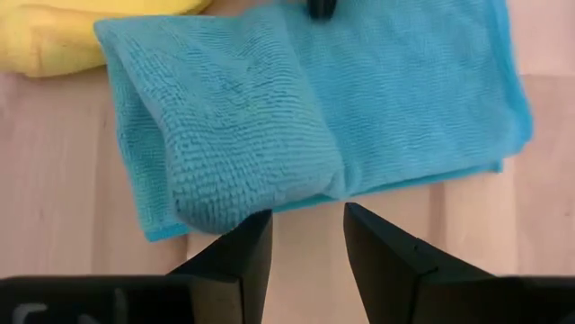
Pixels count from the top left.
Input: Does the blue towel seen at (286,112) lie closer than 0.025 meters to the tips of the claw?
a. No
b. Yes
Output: a
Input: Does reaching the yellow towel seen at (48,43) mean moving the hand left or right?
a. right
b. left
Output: b
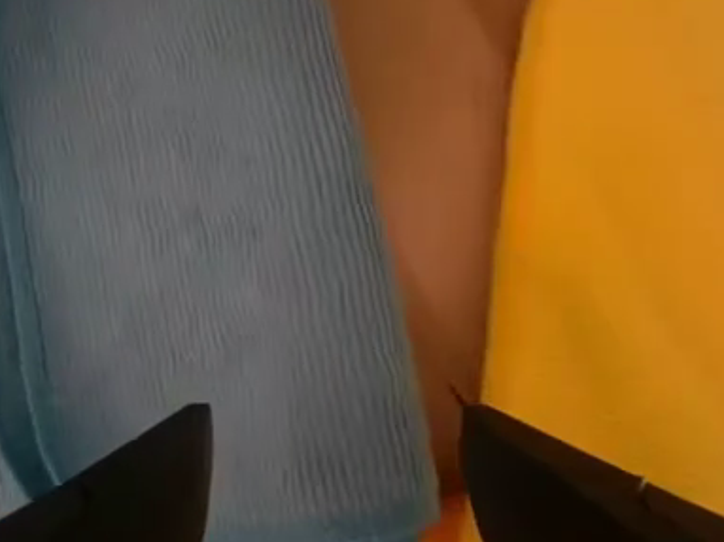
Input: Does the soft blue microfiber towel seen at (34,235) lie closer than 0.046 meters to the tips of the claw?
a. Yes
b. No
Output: b
